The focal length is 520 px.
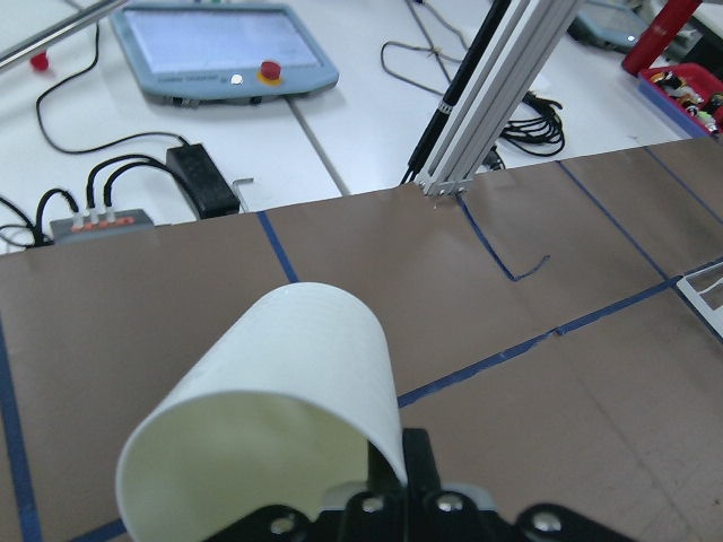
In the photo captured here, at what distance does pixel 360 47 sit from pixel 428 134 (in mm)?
451

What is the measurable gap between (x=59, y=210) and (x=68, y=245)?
81mm

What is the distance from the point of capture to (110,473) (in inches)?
13.96

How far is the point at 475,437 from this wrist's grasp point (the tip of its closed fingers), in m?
0.322

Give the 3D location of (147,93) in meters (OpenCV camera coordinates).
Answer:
(-0.285, -0.237, 0.687)

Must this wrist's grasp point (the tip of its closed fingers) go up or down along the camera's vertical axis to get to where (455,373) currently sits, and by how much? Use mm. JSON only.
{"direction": "down", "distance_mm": 37}

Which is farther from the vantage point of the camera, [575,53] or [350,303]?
[575,53]

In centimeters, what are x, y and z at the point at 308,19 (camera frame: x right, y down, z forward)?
(-10.2, -46.8, 96.6)

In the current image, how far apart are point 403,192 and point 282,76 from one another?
0.300 metres

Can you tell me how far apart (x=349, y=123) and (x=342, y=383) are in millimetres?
729

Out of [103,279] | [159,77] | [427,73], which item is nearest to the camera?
[103,279]

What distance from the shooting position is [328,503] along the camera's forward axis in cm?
12.3

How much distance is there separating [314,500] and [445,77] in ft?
3.142

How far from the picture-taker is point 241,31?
0.817 metres

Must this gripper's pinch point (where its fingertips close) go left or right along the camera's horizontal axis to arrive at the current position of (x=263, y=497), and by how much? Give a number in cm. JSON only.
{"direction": "left", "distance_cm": 4.5}

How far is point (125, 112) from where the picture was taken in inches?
26.65

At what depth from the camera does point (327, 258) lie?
1.744ft

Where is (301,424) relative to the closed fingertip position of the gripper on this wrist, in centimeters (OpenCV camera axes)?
(-3.6, -0.2, 3.3)

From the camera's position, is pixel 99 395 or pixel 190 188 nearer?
pixel 99 395

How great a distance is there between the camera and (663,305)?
661 millimetres

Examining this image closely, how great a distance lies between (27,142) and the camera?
1.965 feet

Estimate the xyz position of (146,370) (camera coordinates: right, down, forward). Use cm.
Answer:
(-16.9, 7.6, 40.6)

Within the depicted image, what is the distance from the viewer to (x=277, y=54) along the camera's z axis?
80.9 cm

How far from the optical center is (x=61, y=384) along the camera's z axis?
0.380 m

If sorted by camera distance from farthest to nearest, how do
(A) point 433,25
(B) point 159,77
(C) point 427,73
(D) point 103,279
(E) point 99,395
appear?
(A) point 433,25
(C) point 427,73
(B) point 159,77
(D) point 103,279
(E) point 99,395

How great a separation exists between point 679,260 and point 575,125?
0.419 m

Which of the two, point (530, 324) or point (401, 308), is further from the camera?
point (530, 324)
